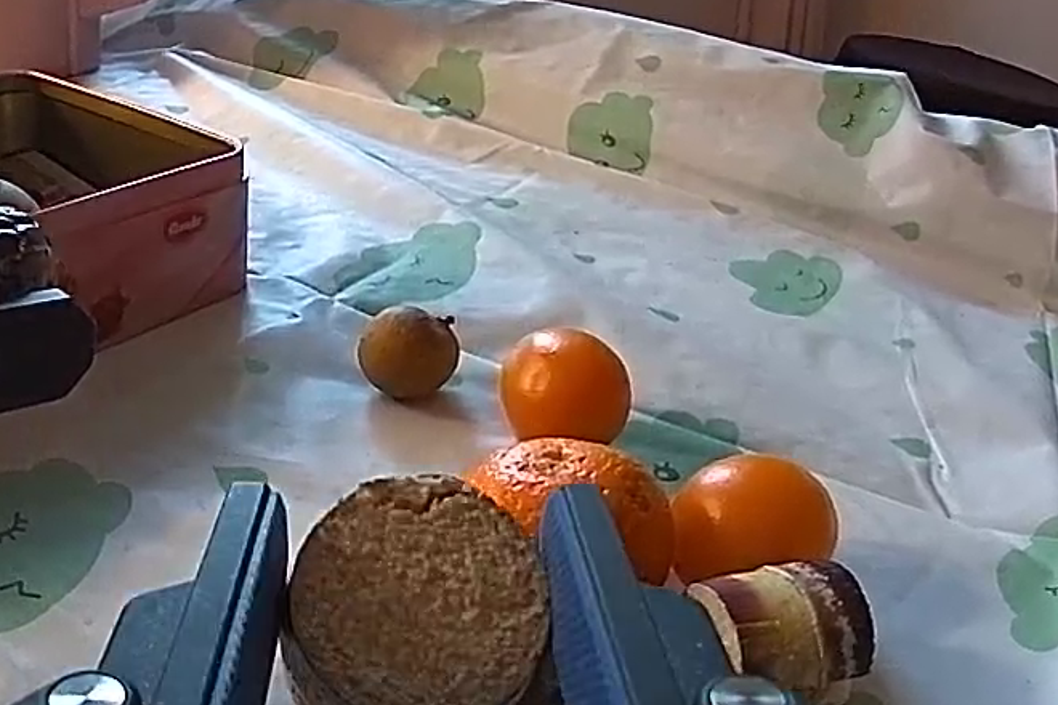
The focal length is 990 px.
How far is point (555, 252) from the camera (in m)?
0.376
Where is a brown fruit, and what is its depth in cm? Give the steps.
Position in the image: (407, 348)
Edge pixels: (361, 333), (452, 373)
Apparent size = √((452 - 361)² + (373 - 333)²) = 99 px
Physical size ≈ 2.7 cm
Distance from the camera = focal length × physical size / apparent size = 990 × 2.7 / 99 = 27.0 cm
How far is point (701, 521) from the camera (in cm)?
19.6
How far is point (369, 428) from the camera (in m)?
0.260
